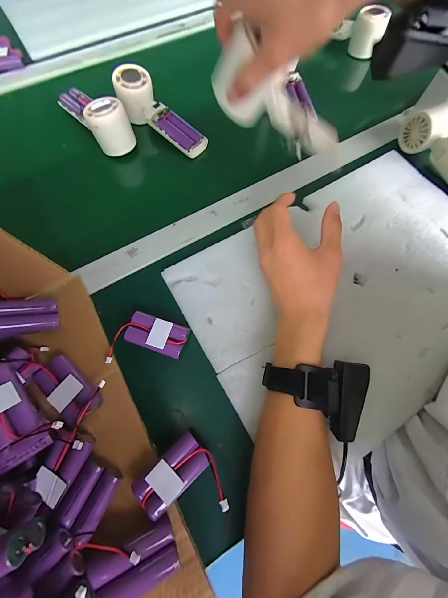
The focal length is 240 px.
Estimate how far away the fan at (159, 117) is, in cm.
38.7
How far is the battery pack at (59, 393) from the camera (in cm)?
24.9
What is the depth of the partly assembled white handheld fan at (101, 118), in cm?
37.6
